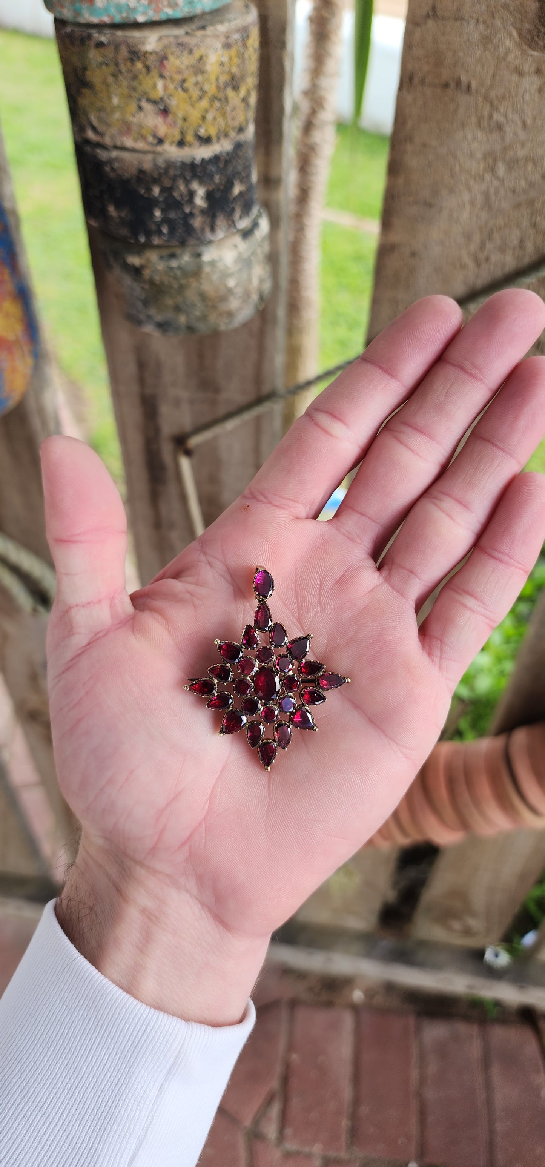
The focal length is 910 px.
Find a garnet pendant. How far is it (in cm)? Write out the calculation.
Location: (266, 682)
Opposite edges: (264, 567), (266, 768)
Size in the image = sqrt((266 - 264)^2 + (768 - 567)^2) = 201 px
Physical size: about 5.1 cm
Depth = focal length * physical size / size in the image = 910 * 5.1 / 201 = 23.1 cm
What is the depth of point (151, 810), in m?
0.22
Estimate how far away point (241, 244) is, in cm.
21.1
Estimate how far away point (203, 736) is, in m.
0.23
